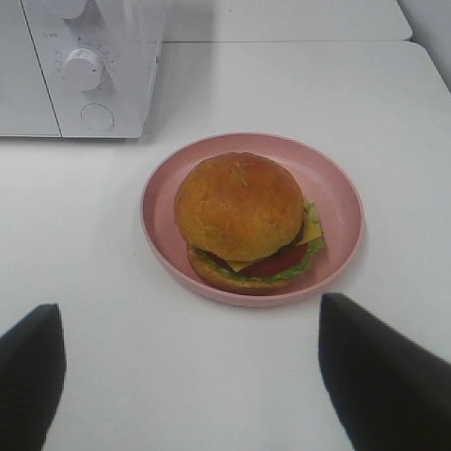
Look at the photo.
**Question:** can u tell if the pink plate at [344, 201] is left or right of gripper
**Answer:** right

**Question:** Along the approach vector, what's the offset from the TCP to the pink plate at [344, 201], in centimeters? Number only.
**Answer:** 32.2

